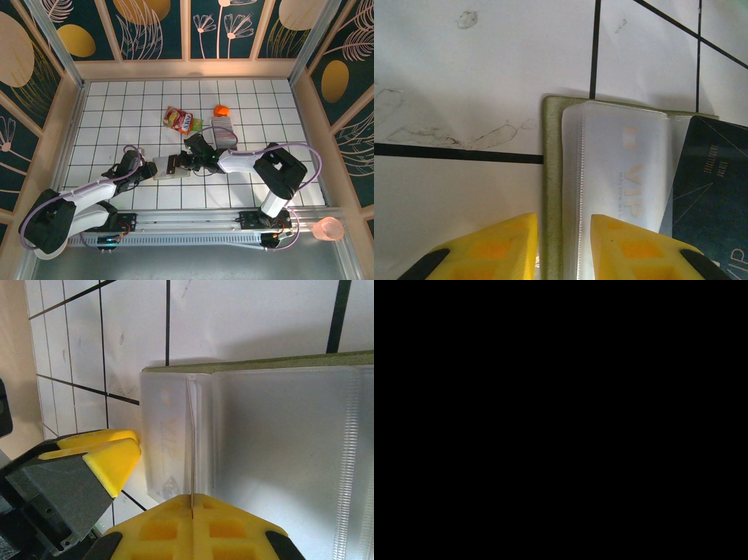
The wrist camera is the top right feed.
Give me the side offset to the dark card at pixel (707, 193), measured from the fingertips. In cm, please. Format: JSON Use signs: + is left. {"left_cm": -7.5}
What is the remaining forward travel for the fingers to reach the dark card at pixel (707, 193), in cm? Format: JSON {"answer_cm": 2.6}
